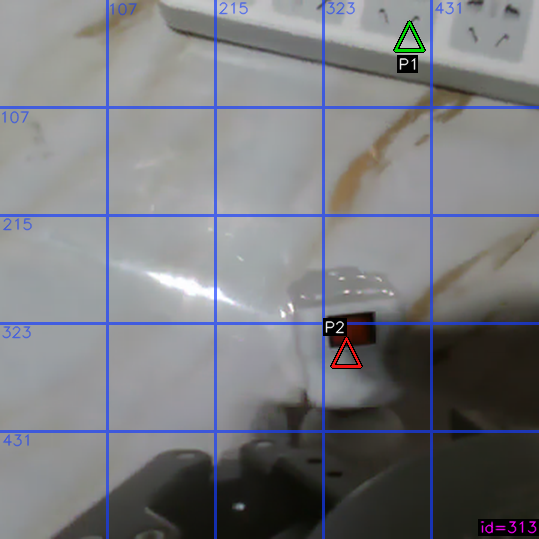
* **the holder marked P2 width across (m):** 0.038
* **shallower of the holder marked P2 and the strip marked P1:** holder
